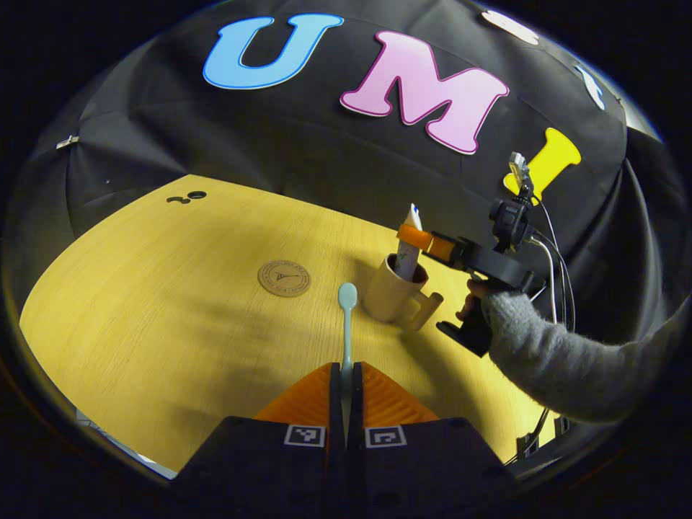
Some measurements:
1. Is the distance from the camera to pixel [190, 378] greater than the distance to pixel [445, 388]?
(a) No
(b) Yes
a
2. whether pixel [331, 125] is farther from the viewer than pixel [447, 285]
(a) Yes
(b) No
b
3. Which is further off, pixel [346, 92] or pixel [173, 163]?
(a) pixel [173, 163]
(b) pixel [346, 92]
a
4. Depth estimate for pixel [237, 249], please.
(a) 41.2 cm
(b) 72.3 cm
a
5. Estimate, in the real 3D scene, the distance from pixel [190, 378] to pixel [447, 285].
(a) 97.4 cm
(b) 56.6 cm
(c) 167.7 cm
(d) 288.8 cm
b
